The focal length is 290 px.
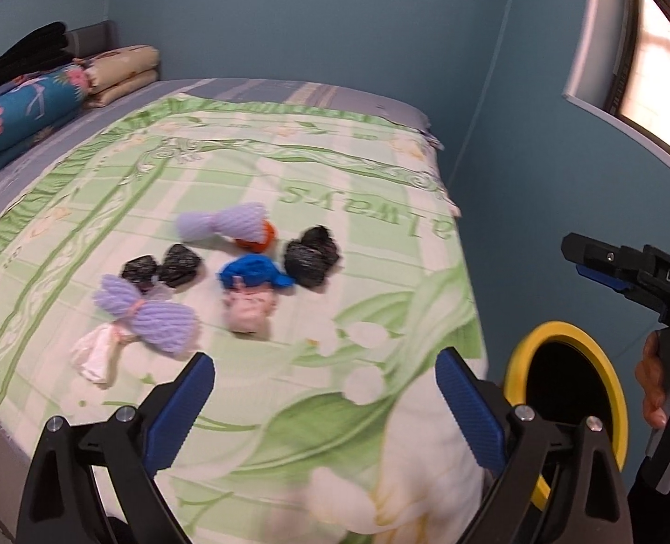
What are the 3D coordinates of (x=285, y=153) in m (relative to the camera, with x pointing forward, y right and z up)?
(0.621, -0.113, 0.277)

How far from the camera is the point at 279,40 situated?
1.222 meters

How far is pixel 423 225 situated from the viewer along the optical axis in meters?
0.519

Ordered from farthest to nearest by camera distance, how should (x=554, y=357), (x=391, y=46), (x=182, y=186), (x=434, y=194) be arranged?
(x=391, y=46)
(x=434, y=194)
(x=182, y=186)
(x=554, y=357)

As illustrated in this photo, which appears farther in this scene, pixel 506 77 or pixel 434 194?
pixel 506 77

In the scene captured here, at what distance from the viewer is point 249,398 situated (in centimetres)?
26.1

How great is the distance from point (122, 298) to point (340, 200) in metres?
0.398

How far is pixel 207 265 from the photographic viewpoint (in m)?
0.377

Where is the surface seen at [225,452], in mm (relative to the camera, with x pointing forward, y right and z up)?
(215, -101, -169)

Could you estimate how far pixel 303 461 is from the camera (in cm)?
22.6

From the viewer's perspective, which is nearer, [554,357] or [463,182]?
[554,357]

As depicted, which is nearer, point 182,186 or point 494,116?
point 182,186

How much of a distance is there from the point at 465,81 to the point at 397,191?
48.82 inches

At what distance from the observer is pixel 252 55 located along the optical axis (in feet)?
4.265

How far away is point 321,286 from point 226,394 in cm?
18.7

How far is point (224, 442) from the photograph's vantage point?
0.222m

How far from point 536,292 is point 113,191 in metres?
1.101

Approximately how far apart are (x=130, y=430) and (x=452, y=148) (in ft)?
6.018

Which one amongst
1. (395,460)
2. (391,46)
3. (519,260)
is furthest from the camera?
(391,46)

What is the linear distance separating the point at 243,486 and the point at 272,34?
6.148 ft

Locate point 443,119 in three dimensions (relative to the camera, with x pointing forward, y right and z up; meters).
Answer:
(1.412, 0.633, 0.883)

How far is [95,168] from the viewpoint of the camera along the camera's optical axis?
1.711 feet

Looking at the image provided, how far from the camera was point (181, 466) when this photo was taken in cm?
19.3
